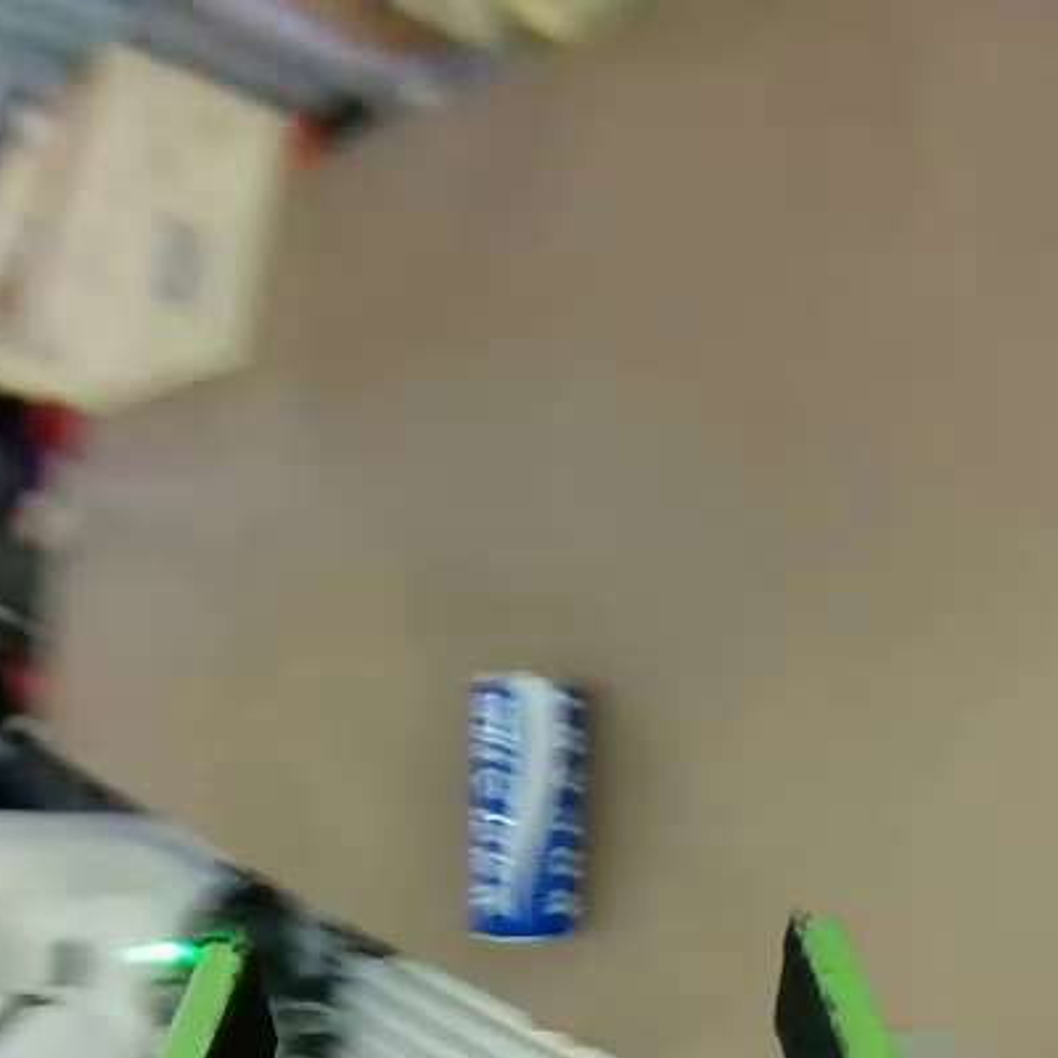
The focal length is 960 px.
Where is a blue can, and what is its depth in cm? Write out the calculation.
Pixel: (527, 741)
Edge pixels: (527, 675), (527, 937)
Span in pixels = 937 - 675 = 262 px
Actual span ≈ 12.4 cm
Distance = focal length * actual span / span in pixels = 960 * 12.4 / 262 = 45.4 cm
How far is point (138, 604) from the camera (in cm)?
84.5
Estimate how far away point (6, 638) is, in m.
1.504
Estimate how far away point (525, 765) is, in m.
0.450
